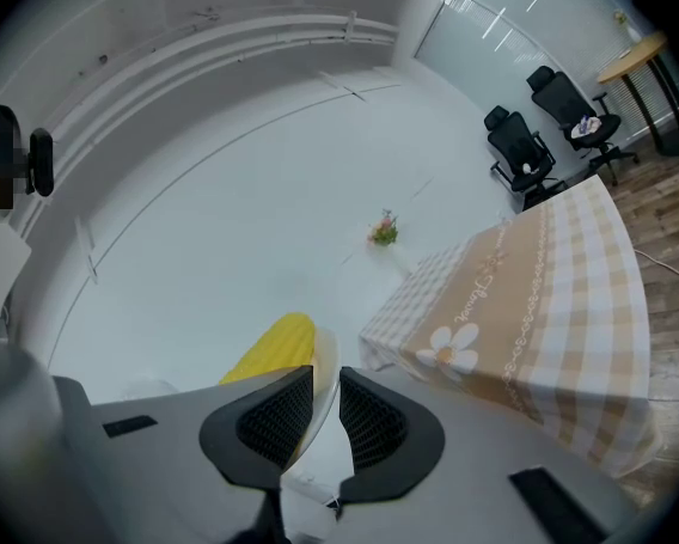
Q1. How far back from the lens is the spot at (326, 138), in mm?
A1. approx. 1114 millimetres

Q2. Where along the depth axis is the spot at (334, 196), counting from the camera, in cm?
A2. approx. 101.6 centimetres

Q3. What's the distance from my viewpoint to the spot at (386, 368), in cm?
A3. approx. 82.9 centimetres

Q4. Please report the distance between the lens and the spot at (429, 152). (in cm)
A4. approx. 132.3 centimetres

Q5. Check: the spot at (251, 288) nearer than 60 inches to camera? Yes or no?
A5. yes

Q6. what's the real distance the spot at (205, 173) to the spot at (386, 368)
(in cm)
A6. approx. 152.7 centimetres

